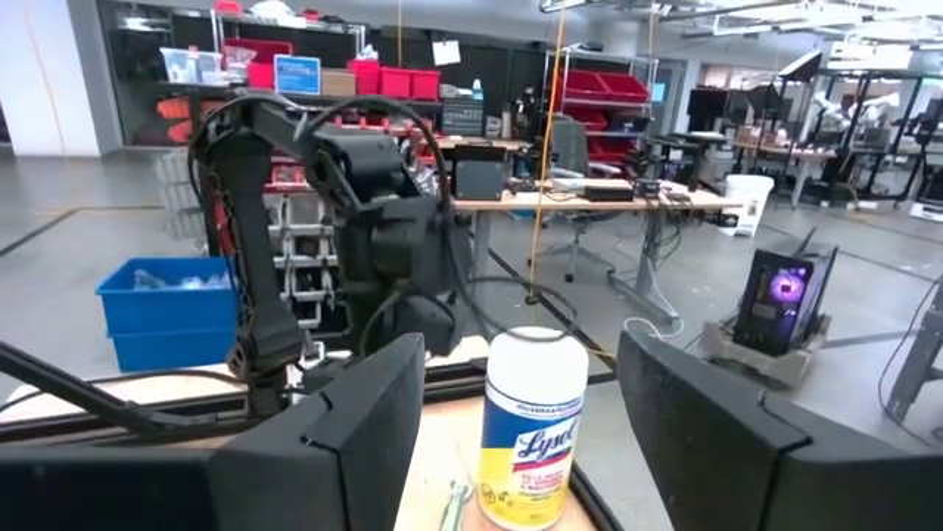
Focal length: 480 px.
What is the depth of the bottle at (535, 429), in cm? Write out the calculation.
Physical span ≈ 9.9 cm
Endpoints: (482, 425), (576, 433)
Span in pixels = √((576 − 482)² + (433 − 425)²) = 94 px
Distance = focal length × physical span ÷ span in pixels = 480 × 9.9 ÷ 94 = 50.6 cm
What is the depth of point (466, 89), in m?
4.657
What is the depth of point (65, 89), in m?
4.800
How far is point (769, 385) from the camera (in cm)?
240.8
